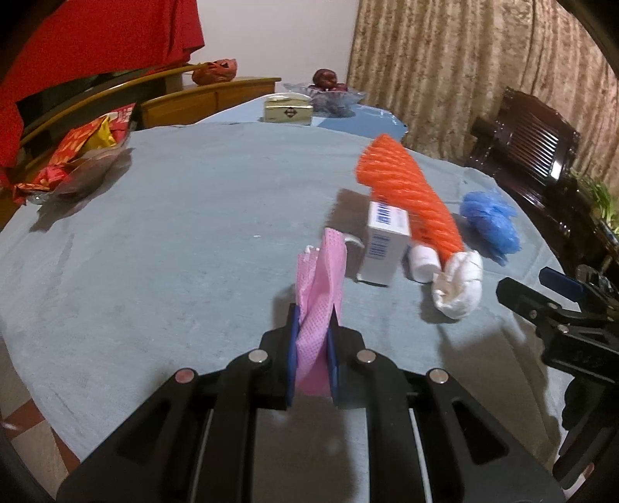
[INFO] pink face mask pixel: 321,301
